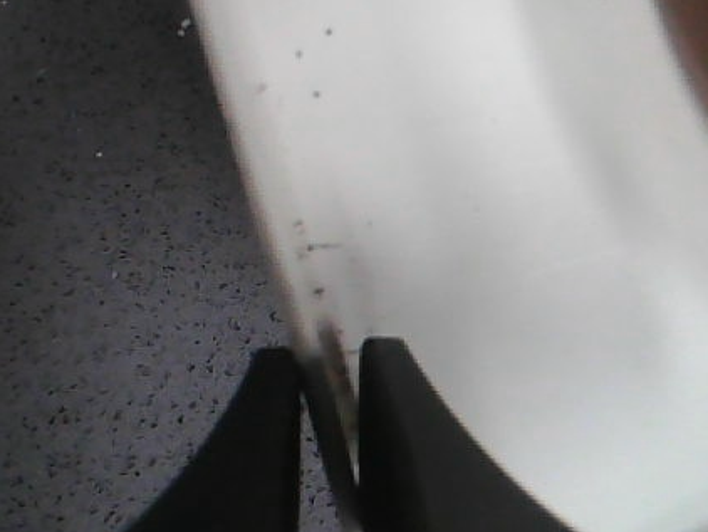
Q: Which is the more distant of point (143, 130) and point (250, 49)?
A: point (143, 130)
Q: Point (616, 316) vs point (329, 448): is the first one nearer the camera?
A: nope
Q: How much extra depth does point (195, 297) have over point (260, 69)?
A: 166 mm
Q: Range to point (509, 331)?
A: 146 mm
